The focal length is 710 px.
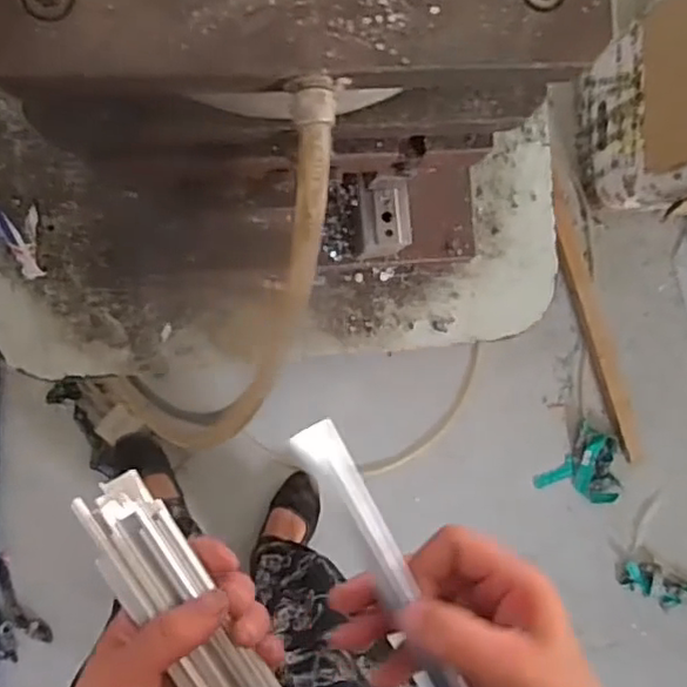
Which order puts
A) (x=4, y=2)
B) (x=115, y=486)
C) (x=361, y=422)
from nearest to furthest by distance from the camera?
(x=4, y=2)
(x=115, y=486)
(x=361, y=422)

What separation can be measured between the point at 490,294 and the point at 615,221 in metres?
1.122

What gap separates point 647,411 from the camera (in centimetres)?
153.2

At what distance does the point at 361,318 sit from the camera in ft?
1.734

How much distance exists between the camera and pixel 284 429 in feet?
4.461

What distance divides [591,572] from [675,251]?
70.3 centimetres

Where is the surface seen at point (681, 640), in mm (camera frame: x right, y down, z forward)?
(736, 649, 1493)

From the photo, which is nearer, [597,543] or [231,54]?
[231,54]

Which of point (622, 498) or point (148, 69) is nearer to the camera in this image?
point (148, 69)

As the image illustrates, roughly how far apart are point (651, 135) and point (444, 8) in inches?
46.12

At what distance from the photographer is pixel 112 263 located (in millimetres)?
455

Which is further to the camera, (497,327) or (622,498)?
(622,498)

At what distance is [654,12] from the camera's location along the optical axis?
125.8 centimetres

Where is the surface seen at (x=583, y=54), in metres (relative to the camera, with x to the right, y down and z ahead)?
(0.087, -0.103, 0.268)

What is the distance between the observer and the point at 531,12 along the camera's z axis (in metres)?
0.266

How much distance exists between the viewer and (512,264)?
544 mm

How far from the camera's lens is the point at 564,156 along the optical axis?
153.4cm

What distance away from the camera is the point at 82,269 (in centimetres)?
50.1

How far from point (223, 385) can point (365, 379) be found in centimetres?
28.5

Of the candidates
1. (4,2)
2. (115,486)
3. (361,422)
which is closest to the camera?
(4,2)

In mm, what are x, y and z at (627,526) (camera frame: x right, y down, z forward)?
(600, 390, 1471)

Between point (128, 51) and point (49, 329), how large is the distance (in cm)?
29.9

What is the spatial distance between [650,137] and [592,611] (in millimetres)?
947
